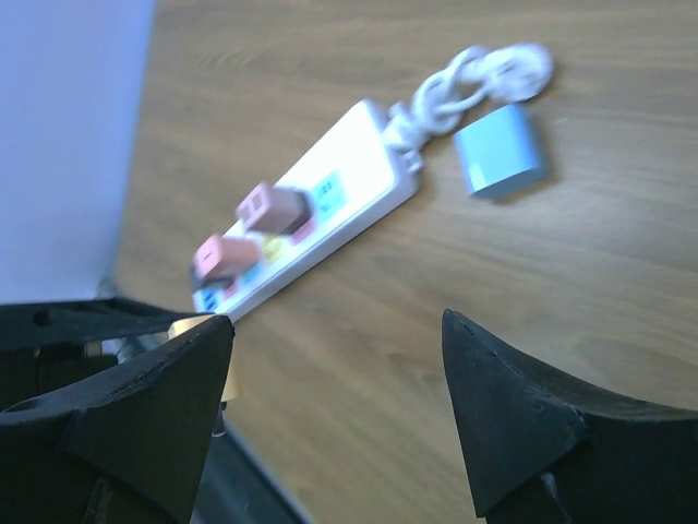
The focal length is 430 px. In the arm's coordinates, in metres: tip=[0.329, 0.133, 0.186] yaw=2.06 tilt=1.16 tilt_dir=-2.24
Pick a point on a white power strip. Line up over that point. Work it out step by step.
White power strip: at (354, 179)
Where the gripper would land: (522, 318)
Error right in the image ≈ -0.105 m
Error up in the image ≈ 0.105 m
Image right, in the arm's axes = (cos(yaw), sin(yaw)) = (cos(2.06), sin(2.06)) = (-0.470, 0.883)
Image up, in the arm's axes = (-sin(yaw), cos(yaw)) = (-0.883, -0.470)
Move = error right · image right + error up · image up = -0.105 · (-0.470, 0.883) + 0.105 · (-0.883, -0.470) = (-0.043, -0.142) m
Goal = tip + move = (0.329, 0.133) + (-0.043, -0.142) = (0.286, -0.009) m
Distance to move = √((-0.043)² + (-0.142)²) = 0.148 m
Lined up before the move (within 0.02 m)? 0.148 ≥ 0.02, so no
